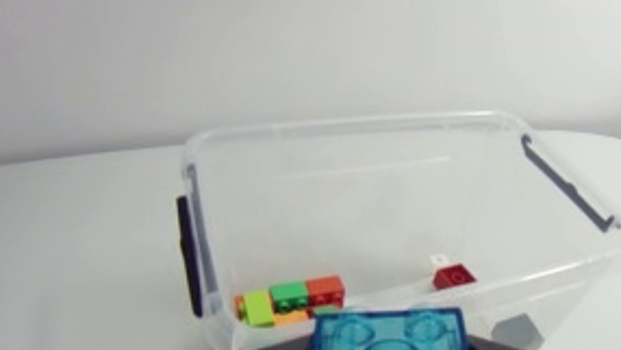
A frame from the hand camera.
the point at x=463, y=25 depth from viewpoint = 661 millimeters.
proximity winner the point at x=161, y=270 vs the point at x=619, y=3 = The point at x=161, y=270.
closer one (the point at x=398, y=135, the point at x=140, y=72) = The point at x=398, y=135.
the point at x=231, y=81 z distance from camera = 647 millimeters.
